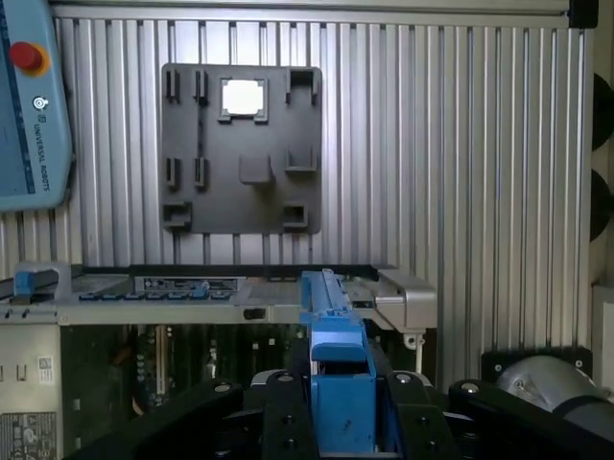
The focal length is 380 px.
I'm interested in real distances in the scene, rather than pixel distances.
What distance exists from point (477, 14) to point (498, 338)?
44.9cm

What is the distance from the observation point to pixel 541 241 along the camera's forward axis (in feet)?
1.718

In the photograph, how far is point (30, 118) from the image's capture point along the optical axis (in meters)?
0.445

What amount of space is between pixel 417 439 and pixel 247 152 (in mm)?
449

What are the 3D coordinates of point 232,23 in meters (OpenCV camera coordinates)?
(-0.096, -0.276, 0.489)

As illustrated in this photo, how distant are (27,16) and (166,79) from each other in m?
0.165

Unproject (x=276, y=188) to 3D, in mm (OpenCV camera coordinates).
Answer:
(-39, -60, 495)

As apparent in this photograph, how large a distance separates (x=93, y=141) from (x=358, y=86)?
13.86 inches

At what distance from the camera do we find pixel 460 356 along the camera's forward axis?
52.8 centimetres

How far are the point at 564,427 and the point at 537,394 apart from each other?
489mm

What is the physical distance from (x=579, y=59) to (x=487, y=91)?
0.144 meters

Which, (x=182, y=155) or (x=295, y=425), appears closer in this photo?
(x=295, y=425)

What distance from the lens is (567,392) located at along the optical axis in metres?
0.459

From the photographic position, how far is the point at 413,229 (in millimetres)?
514

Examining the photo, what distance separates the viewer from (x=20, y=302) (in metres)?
0.331

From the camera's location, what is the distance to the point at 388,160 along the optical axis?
50.5 cm

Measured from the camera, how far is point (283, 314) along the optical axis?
1.113ft

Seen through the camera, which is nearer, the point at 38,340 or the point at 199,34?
the point at 38,340

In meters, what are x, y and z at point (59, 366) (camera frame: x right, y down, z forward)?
(-0.221, 0.119, 0.334)

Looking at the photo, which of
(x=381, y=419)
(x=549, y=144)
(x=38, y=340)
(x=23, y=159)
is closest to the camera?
(x=381, y=419)

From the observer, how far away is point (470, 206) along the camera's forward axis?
51.6cm

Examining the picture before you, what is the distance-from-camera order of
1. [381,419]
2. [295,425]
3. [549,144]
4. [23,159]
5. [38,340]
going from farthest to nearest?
1. [549,144]
2. [23,159]
3. [38,340]
4. [381,419]
5. [295,425]
